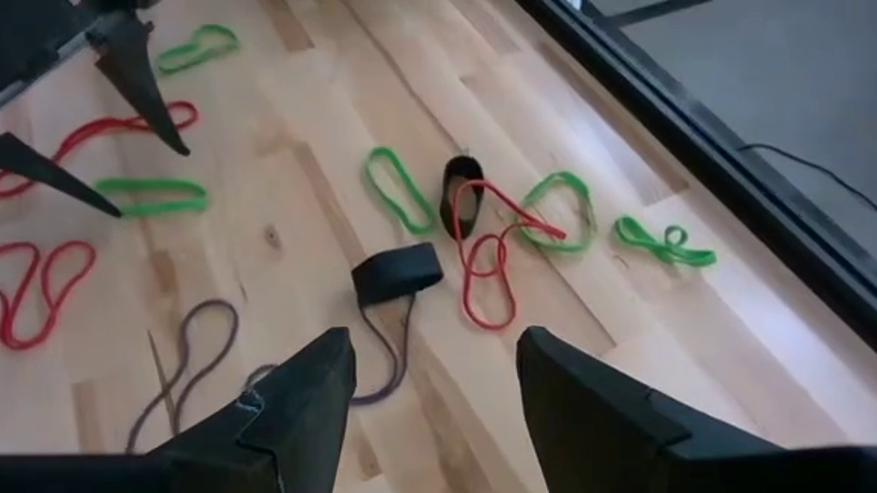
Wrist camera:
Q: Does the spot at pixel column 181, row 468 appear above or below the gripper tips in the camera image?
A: In the camera image, the spot at pixel column 181, row 468 is below the gripper tips.
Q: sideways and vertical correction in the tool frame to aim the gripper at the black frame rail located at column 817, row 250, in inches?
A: Go 9.2 inches right and 1.3 inches down.
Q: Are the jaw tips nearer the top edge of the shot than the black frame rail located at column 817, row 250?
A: No.
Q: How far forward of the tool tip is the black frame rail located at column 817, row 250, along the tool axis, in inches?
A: The black frame rail located at column 817, row 250: 6.8 inches.
